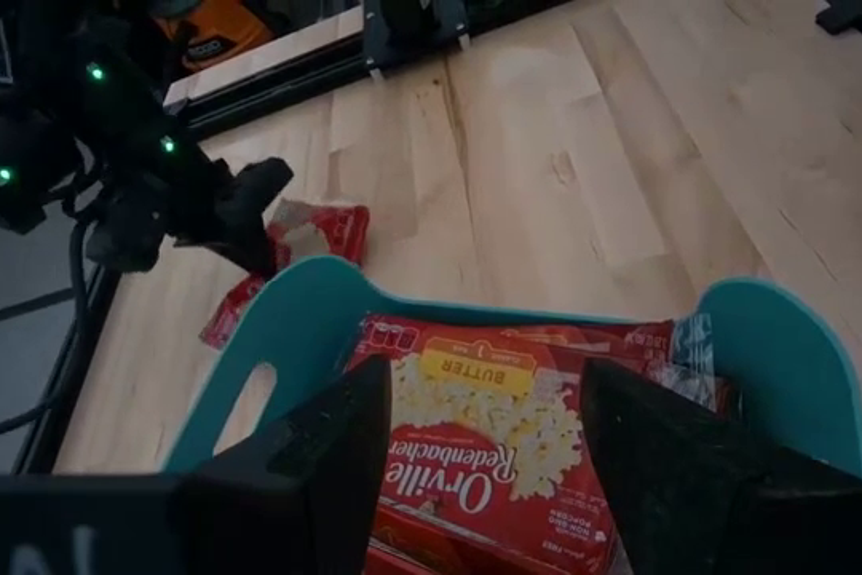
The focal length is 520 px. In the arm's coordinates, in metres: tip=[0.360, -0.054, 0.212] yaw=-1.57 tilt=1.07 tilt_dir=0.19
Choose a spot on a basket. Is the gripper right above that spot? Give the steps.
Basket: pixel (779, 352)
Where the gripper would land: (573, 531)
Error right in the image ≈ 0.092 m
Error up in the image ≈ 0.058 m
Image right, in the arm's axes = (cos(yaw), sin(yaw)) = (cos(-1.57), sin(-1.57)) = (0.001, -1.000)
Image up, in the arm's axes = (-sin(yaw), cos(yaw)) = (1.000, 0.001)
Move = error right × image right + error up × image up = 0.092 × (0.001, -1.000) + 0.058 × (1.000, 0.001) = (0.058, -0.092) m
Goal = tip + move = (0.360, -0.054) + (0.058, -0.092) = (0.418, -0.146) m
Distance to move = √(0.058² + (-0.092)²) = 0.109 m
Lined up (within 0.02 m)? 0.109 ≥ 0.02, so no
